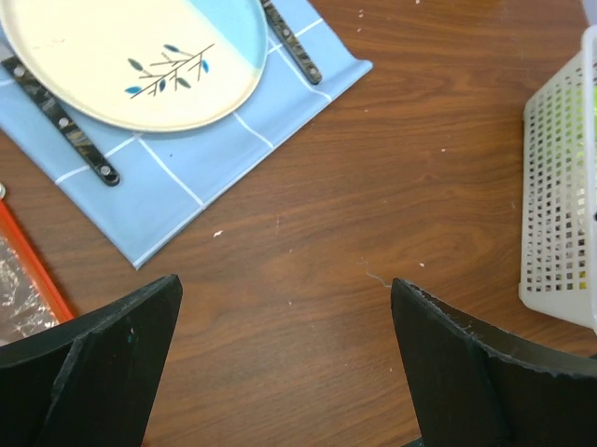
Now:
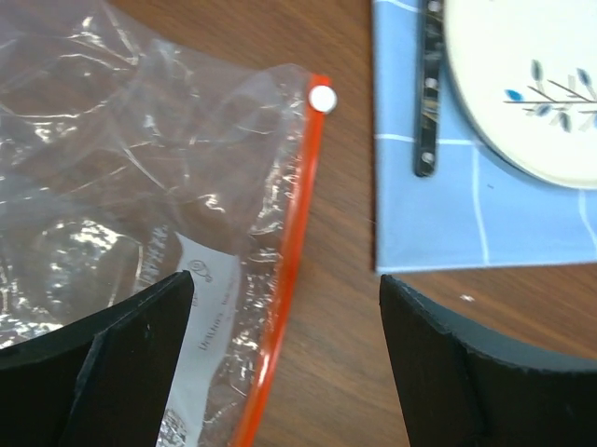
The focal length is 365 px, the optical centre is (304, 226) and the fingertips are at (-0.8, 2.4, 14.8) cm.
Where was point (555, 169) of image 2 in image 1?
[202, 114]
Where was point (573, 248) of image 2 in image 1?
[254, 152]
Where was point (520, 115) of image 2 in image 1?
[149, 99]
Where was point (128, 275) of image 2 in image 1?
out of view
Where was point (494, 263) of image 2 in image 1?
[207, 200]
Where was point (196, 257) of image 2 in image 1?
out of view
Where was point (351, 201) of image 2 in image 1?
[80, 237]
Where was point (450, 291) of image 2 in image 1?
[202, 238]
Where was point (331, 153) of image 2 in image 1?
[34, 218]
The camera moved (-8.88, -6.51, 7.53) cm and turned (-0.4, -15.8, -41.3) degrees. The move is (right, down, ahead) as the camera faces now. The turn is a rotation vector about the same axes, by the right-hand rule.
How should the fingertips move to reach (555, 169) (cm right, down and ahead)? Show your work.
In image 1: (202, 114)
Lens distortion: small
With the camera's turn undone = (202, 114) rotated by (0.4, 15.8, 41.3) degrees = (395, 108)
Parallax in x = 395 - 555 = -160 px
Pixels from centre = 395 - 304 = 91 px
Depth = (focal length × move right - pixels from centre × move ahead) / parallax = (365 × (-8.88) - 91 × 7.53) / (-160) = (-3241.2 - 685.23) / (-160) = -3926.43 / (-160) = 24.5 cm
Right of the camera ≈ 17.1 cm
Down from the camera ≈ -3.9 cm
Offset = (right, down, depth) - fingertips = (17.1, -3.9, 24.5) - (-0.8, 2.4, 14.8) = (17.9, -6.3, 9.7) cm
Between the fingers? no
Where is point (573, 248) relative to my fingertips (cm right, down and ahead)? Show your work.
In image 1: (254, 152)
Lens distortion: small
With the camera's turn undone = (254, 152) rotated by (0.4, 15.8, 41.3) degrees = (411, 169)
Parallax in x = 411 - 573 = -162 px
Pixels from centre = 411 - 304 = 107 px
Depth = (focal length × move right - pixels from centre × move ahead) / parallax = (365 × (-8.88) - 107 × 7.53) / (-162) = (-3241.2 - 805.71) / (-162) = -4046.91 / (-162) = 25.0 cm
Right of the camera ≈ 18.7 cm
Down from the camera ≈ 1.5 cm
Offset = (right, down, depth) - fingertips = (18.7, 1.5, 25.0) - (-0.8, 2.4, 14.8) = (19.5, -0.9, 10.2) cm
Between the fingers? no
